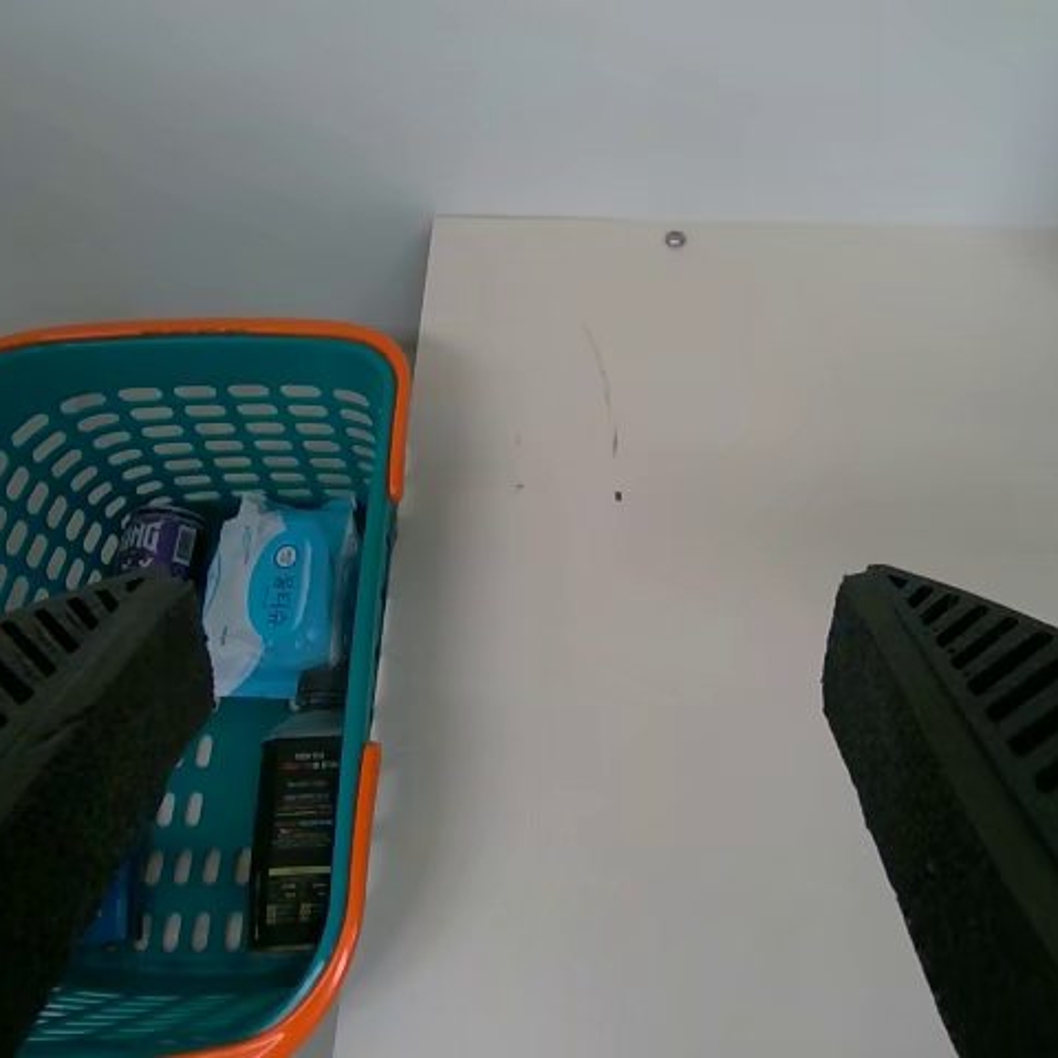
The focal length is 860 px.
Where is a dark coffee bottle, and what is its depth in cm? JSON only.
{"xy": [298, 834], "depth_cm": 48.4}
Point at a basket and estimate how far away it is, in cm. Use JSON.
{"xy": [369, 627], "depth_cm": 39.8}
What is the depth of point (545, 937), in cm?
39.7
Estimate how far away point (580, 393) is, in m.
0.538
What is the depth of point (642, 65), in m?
0.507
